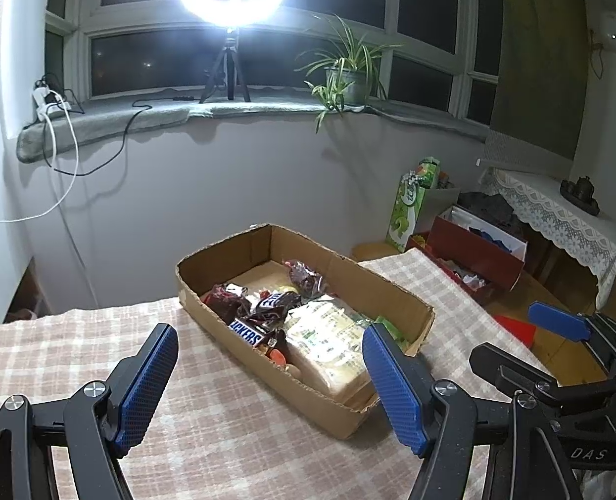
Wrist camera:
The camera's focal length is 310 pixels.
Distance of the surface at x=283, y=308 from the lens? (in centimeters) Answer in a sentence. The surface at x=283, y=308 has a depth from the camera of 30.4 cm.
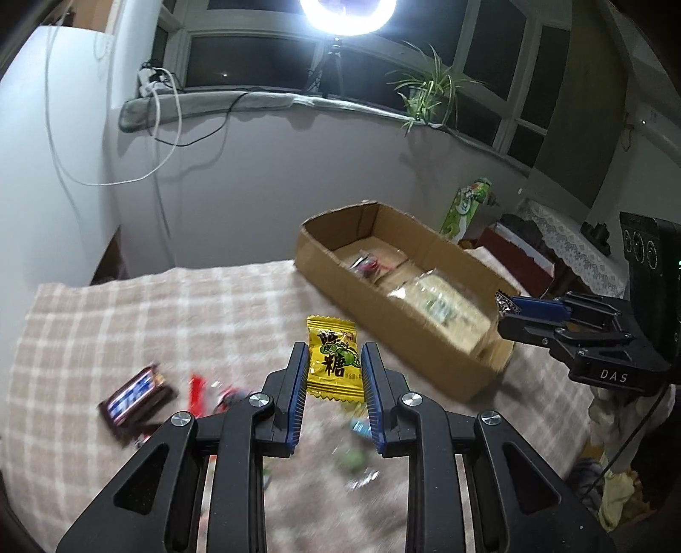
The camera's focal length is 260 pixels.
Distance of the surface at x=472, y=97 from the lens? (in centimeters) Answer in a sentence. The surface at x=472, y=97 has a depth from the camera of 129.6 cm.
